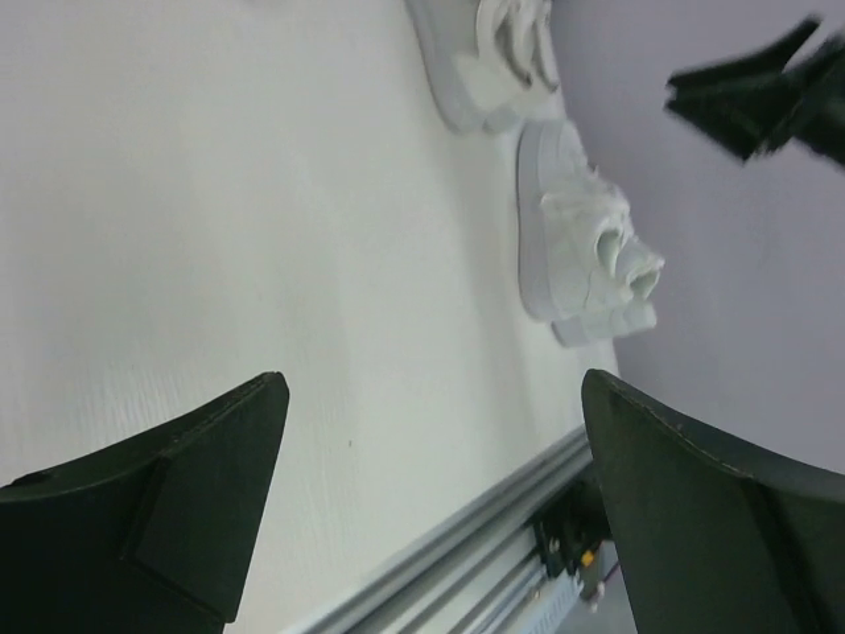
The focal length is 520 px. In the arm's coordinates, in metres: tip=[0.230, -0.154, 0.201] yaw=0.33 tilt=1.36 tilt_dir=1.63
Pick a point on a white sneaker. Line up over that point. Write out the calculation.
White sneaker: at (489, 56)
Spot straight below the gripper: (154, 435)
Error right in the picture ~ 0.204 m
Error up in the picture ~ 0.365 m
Picture right, in the arm's axes = (cos(yaw), sin(yaw)) = (cos(0.33), sin(0.33)) = (0.946, 0.324)
Picture up, in the arm's axes = (-sin(yaw), cos(yaw)) = (-0.324, 0.946)
Move = error right * picture right + error up * picture up = 0.204 * (0.946, 0.324) + 0.365 * (-0.324, 0.946) = (0.075, 0.411) m
Target = tip + move = (0.230, -0.154) + (0.075, 0.411) = (0.305, 0.257) m
Distance to move = sqrt(0.075**2 + 0.411**2) = 0.418 m
Lined up before the move (within 0.02 m)? 0.418 >= 0.02, so no
